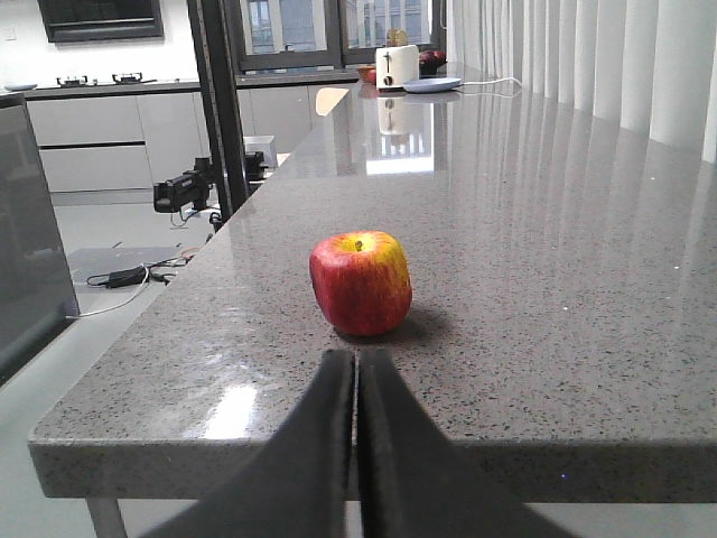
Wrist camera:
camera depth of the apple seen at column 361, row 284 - 357 millimeters.
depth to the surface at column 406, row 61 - 2142 millimeters.
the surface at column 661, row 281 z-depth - 442 millimeters.
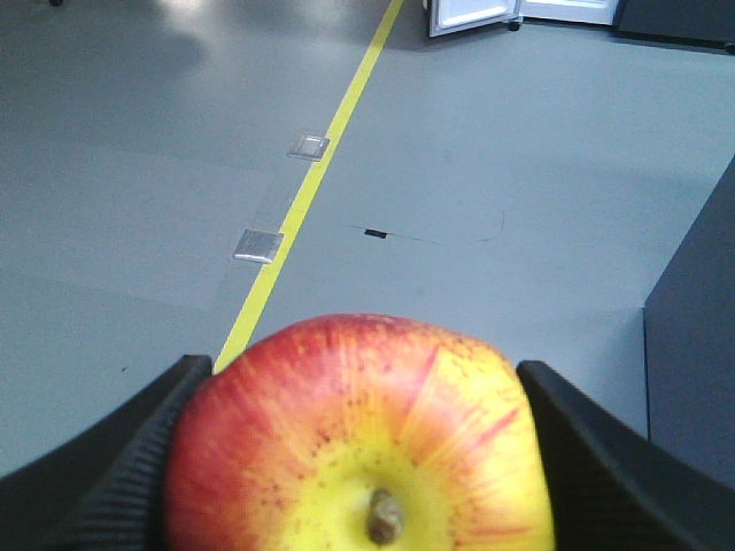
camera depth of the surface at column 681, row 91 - 2001 millimeters.
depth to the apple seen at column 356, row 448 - 96 millimeters.
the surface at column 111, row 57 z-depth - 2303 millimeters.
